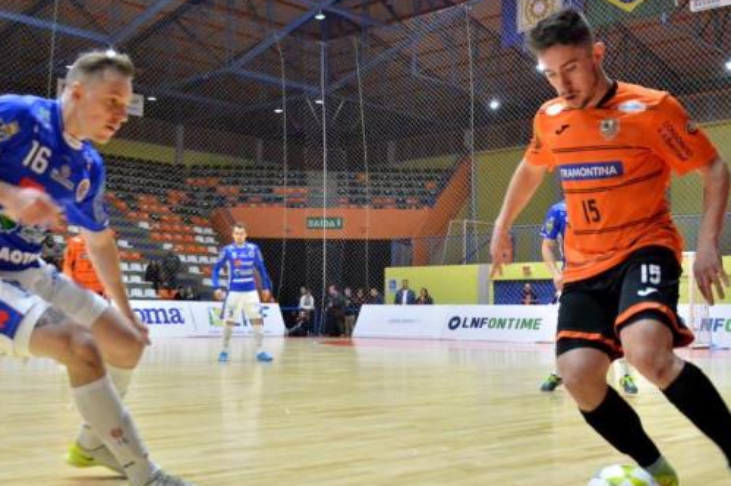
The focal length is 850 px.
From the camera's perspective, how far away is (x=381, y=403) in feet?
20.7

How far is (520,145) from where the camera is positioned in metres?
21.3

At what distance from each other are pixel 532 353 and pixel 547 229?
6.15m

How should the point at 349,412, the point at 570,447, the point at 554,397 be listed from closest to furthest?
1. the point at 570,447
2. the point at 349,412
3. the point at 554,397

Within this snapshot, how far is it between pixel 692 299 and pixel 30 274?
1199 cm

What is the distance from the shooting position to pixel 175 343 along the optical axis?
51.0 feet

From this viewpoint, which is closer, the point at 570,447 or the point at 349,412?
the point at 570,447

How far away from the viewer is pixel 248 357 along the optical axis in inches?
470

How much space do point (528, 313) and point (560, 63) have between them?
1482 cm

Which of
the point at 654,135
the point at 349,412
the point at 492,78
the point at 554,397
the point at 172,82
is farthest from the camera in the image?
the point at 172,82

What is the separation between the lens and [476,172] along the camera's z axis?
2400cm

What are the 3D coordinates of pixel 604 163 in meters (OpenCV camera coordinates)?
(0.82, -0.28, 2.98)

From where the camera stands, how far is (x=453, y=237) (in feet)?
74.3

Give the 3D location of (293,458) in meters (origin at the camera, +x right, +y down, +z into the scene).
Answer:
(-0.33, 0.99, 3.88)

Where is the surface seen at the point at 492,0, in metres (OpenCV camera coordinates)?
(2.34, -4.45, 15.77)

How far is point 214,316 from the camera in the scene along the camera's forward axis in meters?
18.2

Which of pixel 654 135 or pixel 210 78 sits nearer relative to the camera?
pixel 654 135

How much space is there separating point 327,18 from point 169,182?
6626mm

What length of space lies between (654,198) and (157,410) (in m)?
3.83

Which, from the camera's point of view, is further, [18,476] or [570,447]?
[570,447]

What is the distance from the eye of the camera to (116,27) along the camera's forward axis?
19112mm

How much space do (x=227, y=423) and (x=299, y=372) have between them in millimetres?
4305

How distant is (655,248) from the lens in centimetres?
288
